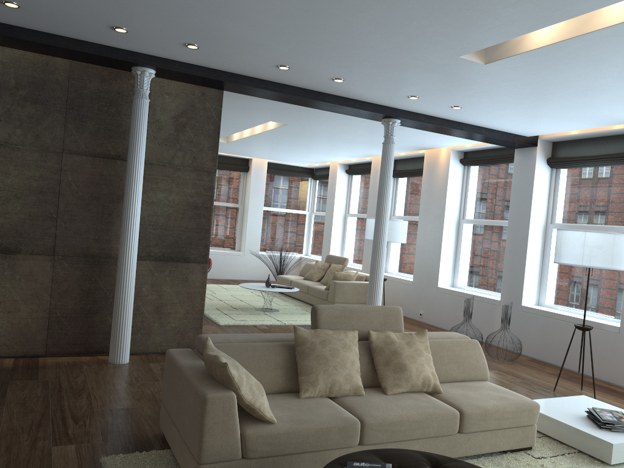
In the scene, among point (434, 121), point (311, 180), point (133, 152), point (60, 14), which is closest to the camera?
point (60, 14)

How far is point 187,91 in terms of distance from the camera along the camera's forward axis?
574 cm

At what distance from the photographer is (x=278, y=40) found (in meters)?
4.39

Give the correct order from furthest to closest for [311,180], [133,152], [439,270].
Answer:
1. [311,180]
2. [439,270]
3. [133,152]

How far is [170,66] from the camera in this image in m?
5.23

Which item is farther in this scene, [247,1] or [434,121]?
[434,121]

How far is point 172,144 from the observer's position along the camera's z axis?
225 inches

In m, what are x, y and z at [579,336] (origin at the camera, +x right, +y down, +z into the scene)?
(3.32, 1.27, 6.70)

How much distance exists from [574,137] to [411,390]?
492 centimetres

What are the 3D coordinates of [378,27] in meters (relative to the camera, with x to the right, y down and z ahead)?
(0.48, -1.49, 3.92)

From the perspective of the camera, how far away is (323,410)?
3.36 meters

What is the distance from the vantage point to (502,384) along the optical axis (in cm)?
582

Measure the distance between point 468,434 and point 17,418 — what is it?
3.12 m

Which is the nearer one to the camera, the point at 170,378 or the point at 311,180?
the point at 170,378

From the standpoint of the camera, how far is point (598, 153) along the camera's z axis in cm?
695

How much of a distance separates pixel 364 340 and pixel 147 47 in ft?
10.6

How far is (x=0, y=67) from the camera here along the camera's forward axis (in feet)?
16.3

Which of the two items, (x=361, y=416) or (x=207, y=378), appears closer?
(x=207, y=378)

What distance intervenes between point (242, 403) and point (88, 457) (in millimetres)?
1098

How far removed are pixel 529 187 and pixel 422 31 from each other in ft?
14.3

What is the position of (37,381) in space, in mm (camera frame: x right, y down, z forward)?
(-2315, 1246, 4558)

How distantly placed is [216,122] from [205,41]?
1377 millimetres

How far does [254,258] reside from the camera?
1341 centimetres
